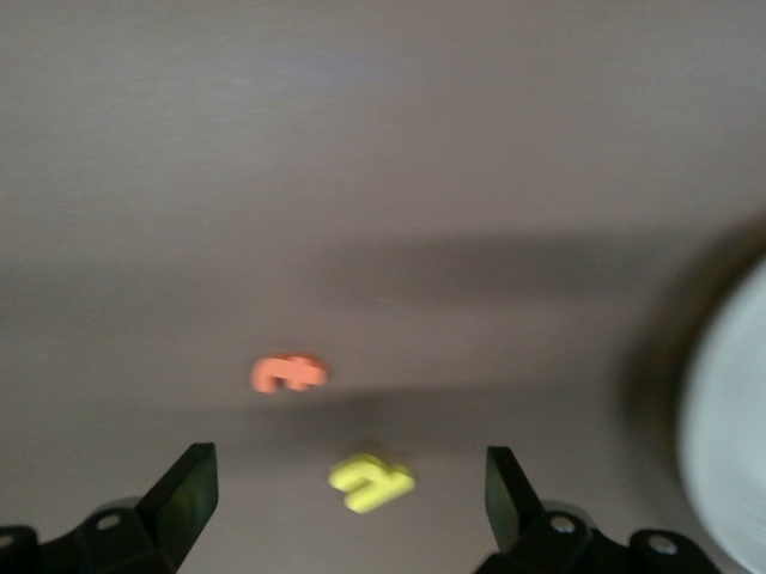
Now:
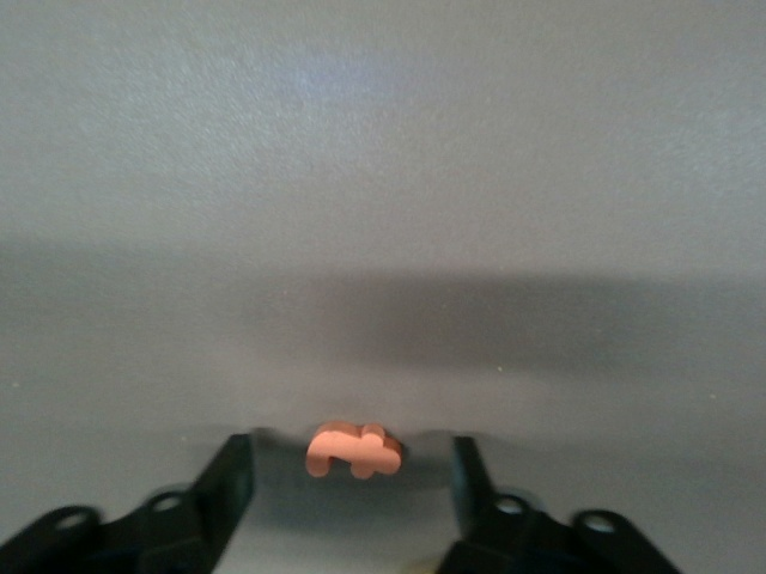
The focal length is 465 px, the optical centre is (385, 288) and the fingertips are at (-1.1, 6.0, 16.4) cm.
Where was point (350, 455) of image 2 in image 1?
[288, 374]
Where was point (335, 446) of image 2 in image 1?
[275, 369]
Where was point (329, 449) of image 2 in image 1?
[270, 371]
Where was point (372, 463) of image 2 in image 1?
[305, 378]
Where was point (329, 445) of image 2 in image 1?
[270, 369]
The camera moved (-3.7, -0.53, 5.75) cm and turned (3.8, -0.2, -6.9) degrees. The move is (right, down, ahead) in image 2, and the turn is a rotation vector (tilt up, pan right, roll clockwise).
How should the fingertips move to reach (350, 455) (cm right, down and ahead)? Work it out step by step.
In image 1: (288, 374)
Lens distortion: small
Without the rotation = (288, 374) rotated by (-3.8, 0.2, 6.9) degrees = (277, 394)
Parallax in x = 277 - 350 = -73 px
Pixels from centre = 277 - 385 = -108 px
Depth = (focal length * move right - pixels from centre * move ahead) / parallax = (465 * (-3.7) - (-108) * 5.75) / (-73) = (-1720.5 - (-621)) / (-73) = -1099.5 / (-73) = 15.1 cm
Right of the camera = (x - centre x) * depth / focal length = (350 - 385) * 15.1 / 465 = -1.1 cm
Down from the camera = (y - centre y) * depth / focal length = (455 - 288) * 15.1 / 465 = 5.4 cm
From the fingertips = (right, down, depth) - fingertips = (-1.1, 5.4, 15.1) - (-1.1, 6.0, 16.4) = (0.0, -0.6, -1.3) cm
Would closing now pinch that exact spot? yes
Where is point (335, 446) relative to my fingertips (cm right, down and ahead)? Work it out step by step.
In image 1: (275, 369)
Lens distortion: small
Without the rotation = (275, 369) rotated by (-3.8, 0.2, 6.9) degrees = (264, 387)
Parallax in x = 264 - 335 = -71 px
Pixels from centre = 264 - 385 = -121 px
Depth = (focal length * move right - pixels from centre * move ahead) / parallax = (465 * (-3.7) - (-121) * 5.75) / (-71) = (-1720.5 - (-695.75)) / (-71) = -1024.75 / (-71) = 14.4 cm
Right of the camera = (x - centre x) * depth / focal length = (335 - 385) * 14.4 / 465 = -1.5 cm
Down from the camera = (y - centre y) * depth / focal length = (446 - 288) * 14.4 / 465 = 4.9 cm
From the fingertips = (right, down, depth) - fingertips = (-1.5, 4.9, 14.4) - (-1.1, 6.0, 16.4) = (-0.4, -1.1, -2.0) cm
Would closing now pinch that exact spot? maybe
